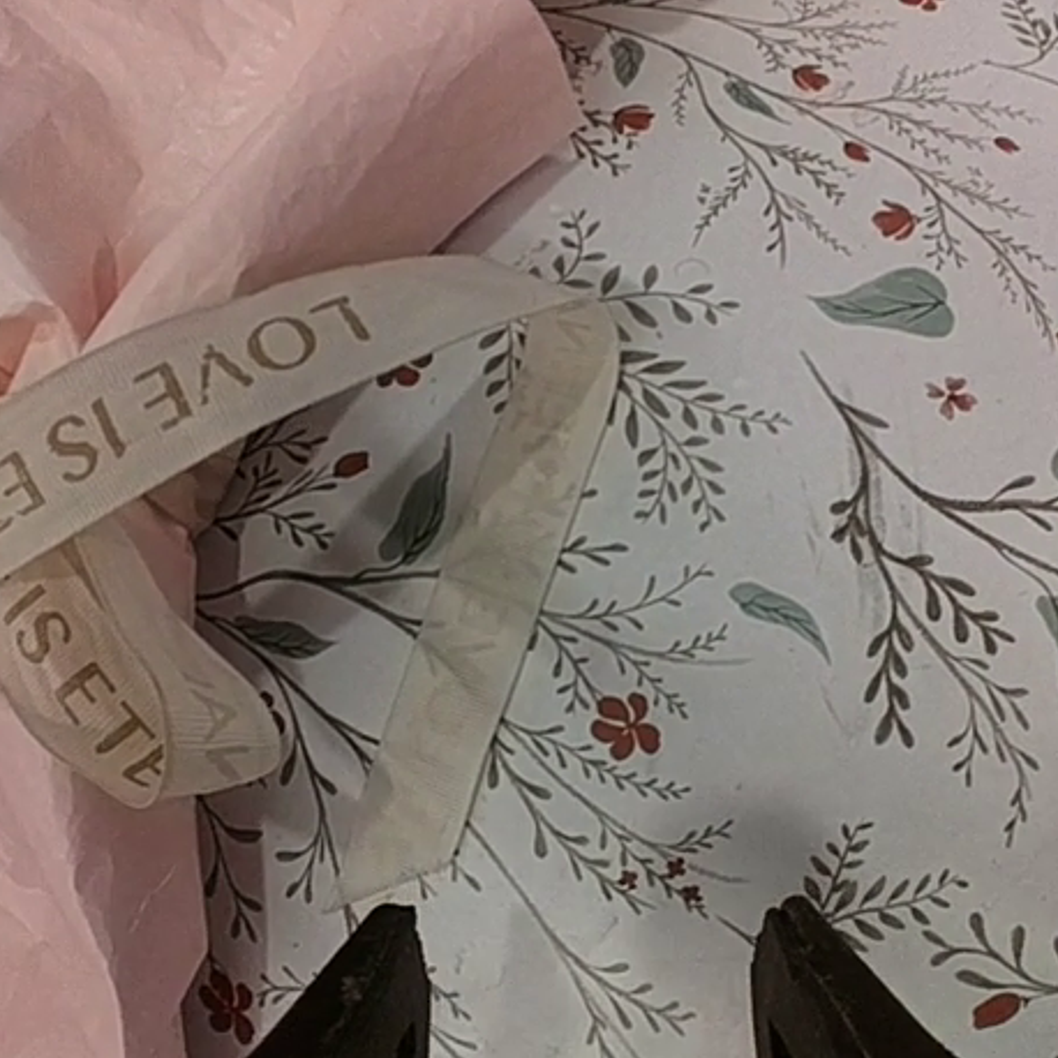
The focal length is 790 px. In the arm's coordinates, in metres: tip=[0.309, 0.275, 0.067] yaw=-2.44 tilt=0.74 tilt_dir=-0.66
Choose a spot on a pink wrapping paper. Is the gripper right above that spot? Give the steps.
Pink wrapping paper: pixel (116, 125)
Where the gripper would land: (642, 871)
Gap right in the image: about -0.098 m
Gap up in the image: about 0.151 m
Image right, in the arm's axes = (cos(yaw), sin(yaw)) = (cos(-2.44), sin(-2.44)) = (-0.764, -0.645)
Image up, in the arm's axes = (-sin(yaw), cos(yaw)) = (0.645, -0.764)
Move = gap right * image right + gap up * image up = -0.098 * (-0.764, -0.645) + 0.151 * (0.645, -0.764) = (0.172, -0.052) m
Target = tip + move = (0.309, 0.275) + (0.172, -0.052) = (0.481, 0.223) m
Distance to move = sqrt(0.172^2 + (-0.052)^2) = 0.180 m
Lined up (within 0.02 m)? 0.180 >= 0.02, so no
